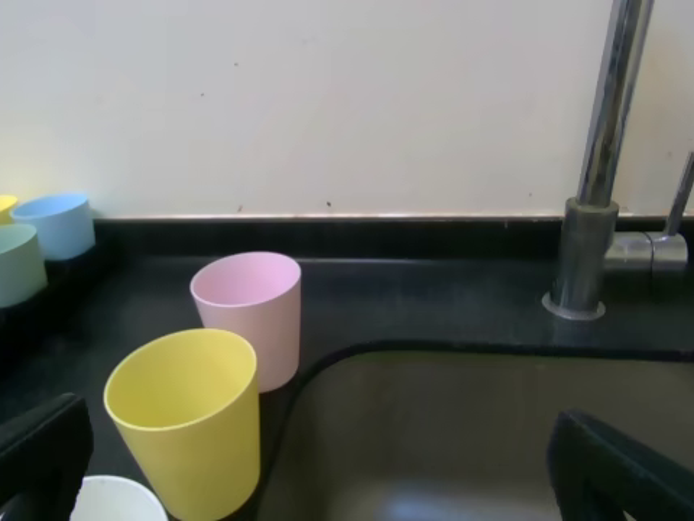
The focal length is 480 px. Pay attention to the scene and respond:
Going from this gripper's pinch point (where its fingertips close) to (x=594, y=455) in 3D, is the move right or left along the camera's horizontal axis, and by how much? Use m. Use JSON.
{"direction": "right", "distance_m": 0.046}

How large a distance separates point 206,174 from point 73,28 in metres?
0.181

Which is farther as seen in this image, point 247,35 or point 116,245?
point 116,245

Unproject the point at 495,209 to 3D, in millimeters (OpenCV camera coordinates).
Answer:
(143, -50, 467)

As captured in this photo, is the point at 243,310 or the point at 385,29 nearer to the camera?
the point at 243,310

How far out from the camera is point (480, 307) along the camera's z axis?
16.16 inches

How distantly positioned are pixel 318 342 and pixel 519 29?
30.5cm

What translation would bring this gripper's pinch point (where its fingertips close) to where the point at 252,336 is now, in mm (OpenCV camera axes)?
(-57, 17, 203)

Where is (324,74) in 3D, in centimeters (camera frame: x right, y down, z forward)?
(-2.1, -16.9, 43.1)

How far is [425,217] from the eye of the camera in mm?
473

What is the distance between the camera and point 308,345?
1.245ft

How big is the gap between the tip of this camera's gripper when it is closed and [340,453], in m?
0.234

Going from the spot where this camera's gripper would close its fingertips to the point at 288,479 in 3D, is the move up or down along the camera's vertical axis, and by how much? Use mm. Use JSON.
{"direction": "down", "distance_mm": 104}

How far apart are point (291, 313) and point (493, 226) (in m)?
0.238

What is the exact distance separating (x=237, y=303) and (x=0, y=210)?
32.0 centimetres

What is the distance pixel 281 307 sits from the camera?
0.998 ft

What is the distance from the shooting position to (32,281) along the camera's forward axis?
0.403m

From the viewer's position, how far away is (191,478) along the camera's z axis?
221 mm

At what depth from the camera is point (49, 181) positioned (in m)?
0.517

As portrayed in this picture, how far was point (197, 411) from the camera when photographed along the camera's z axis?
27.0 cm

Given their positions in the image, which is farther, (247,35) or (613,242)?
(247,35)

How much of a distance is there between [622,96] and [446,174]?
16.4cm

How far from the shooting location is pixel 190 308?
0.436 m

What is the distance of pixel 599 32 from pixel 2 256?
521 millimetres

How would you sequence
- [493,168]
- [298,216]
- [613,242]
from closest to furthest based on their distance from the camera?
[613,242], [493,168], [298,216]

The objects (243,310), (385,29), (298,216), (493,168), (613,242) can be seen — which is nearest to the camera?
(243,310)

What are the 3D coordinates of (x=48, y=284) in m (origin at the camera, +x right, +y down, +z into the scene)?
(-0.275, 0.022, 0.421)
